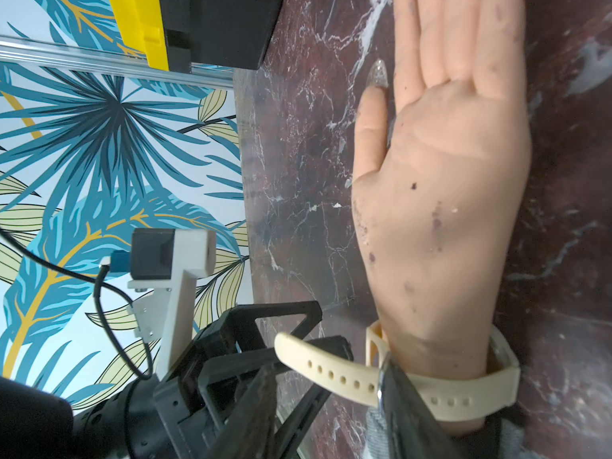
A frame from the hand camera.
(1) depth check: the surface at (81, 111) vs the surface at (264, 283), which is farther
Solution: the surface at (81, 111)
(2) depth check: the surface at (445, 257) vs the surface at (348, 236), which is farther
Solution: the surface at (348, 236)
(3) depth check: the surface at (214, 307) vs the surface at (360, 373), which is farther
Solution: the surface at (214, 307)
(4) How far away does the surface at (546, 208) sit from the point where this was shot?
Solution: ~3.7 inches
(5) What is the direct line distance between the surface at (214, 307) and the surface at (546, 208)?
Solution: ~28.0 inches
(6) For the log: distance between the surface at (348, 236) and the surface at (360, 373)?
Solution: ~5.4 inches
